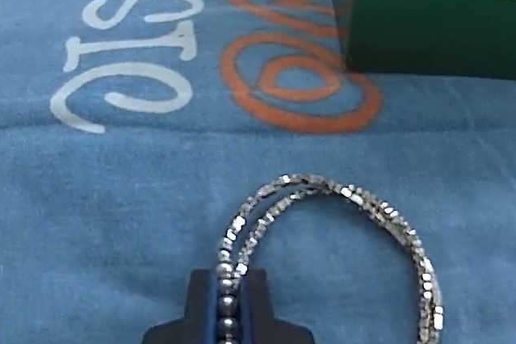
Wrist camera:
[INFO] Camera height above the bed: 0.120 m
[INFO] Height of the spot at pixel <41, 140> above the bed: 0.000 m
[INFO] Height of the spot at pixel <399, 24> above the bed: 0.021 m
